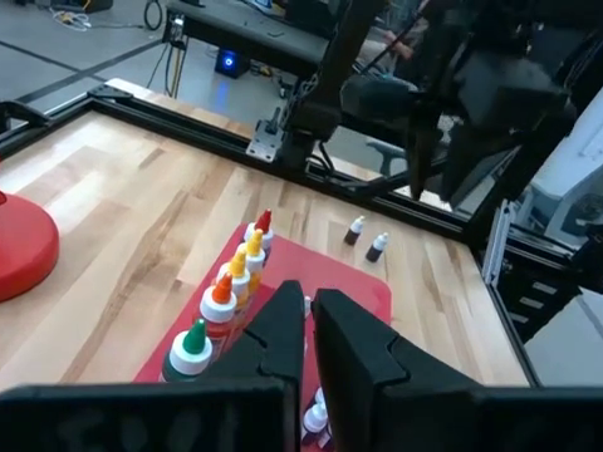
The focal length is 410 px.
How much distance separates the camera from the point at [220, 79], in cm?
approximately 358.2cm
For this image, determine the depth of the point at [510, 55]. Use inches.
approximately 12.2in
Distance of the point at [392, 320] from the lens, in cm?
approximately 52.1cm
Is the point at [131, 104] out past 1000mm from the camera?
no
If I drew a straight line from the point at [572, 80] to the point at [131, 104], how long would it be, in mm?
approximately 703mm
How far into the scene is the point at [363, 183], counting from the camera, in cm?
approximately 74.9cm
